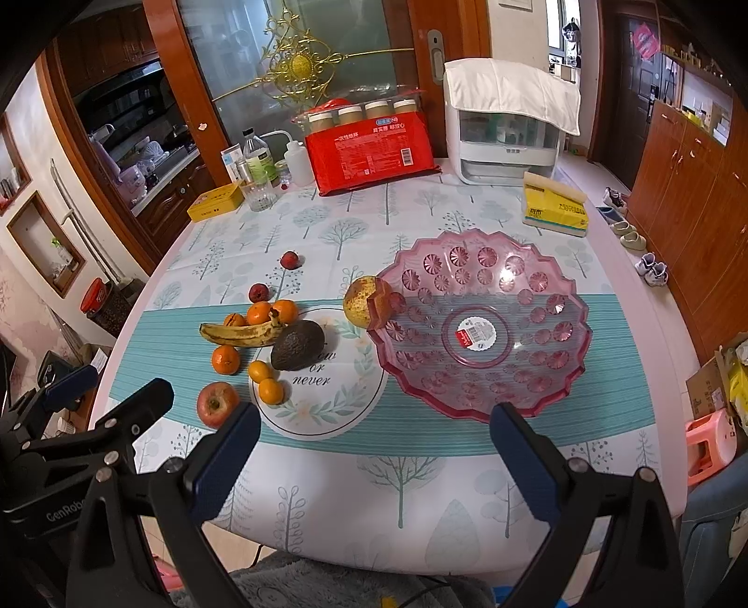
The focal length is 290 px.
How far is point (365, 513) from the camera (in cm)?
26.4
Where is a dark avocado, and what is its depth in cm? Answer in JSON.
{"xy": [299, 343], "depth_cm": 35.2}
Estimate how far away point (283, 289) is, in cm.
47.6
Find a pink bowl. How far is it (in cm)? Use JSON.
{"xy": [486, 323], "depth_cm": 37.2}
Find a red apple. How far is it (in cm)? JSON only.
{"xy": [219, 397], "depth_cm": 31.6}
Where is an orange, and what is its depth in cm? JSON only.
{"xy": [224, 359], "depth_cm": 36.6}
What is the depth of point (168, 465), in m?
0.066
